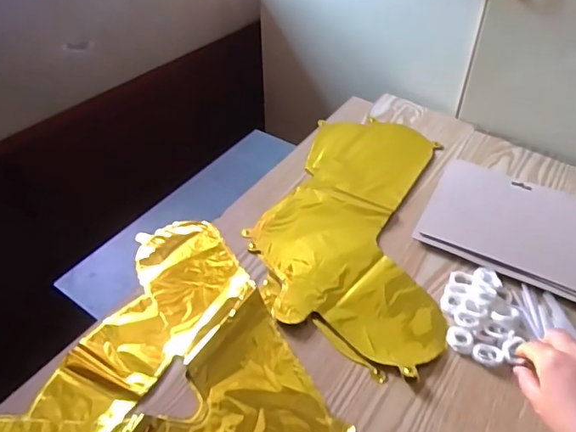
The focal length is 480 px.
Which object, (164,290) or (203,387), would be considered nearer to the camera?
(203,387)

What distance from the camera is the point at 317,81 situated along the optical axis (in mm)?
1047

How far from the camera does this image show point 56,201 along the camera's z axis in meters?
0.996

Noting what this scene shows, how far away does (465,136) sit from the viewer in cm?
77.6

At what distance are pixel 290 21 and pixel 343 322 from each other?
710 millimetres

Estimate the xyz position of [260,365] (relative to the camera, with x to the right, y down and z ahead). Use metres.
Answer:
(-0.028, 0.149, 0.503)

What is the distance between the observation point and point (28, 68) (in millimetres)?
842

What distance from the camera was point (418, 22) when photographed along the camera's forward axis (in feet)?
3.115

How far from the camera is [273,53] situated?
41.19 inches

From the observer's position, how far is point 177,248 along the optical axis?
0.621m

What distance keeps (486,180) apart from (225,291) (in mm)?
401

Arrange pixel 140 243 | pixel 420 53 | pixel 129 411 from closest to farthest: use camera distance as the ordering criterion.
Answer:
pixel 129 411
pixel 140 243
pixel 420 53

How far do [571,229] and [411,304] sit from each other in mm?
247

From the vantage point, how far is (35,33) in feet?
2.661

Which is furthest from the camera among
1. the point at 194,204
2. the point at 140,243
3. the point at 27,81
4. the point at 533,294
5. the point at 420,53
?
the point at 420,53

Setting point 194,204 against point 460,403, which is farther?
point 194,204

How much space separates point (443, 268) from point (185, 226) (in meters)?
0.343

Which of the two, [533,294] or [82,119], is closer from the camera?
[533,294]

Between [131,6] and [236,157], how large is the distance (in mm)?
439

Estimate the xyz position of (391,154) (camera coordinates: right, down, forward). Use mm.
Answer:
(157, -96, 729)

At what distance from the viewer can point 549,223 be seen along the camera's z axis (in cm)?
62.8

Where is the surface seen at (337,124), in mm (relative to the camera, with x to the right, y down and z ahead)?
(82, -154, 789)

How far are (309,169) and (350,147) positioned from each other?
7.9 cm
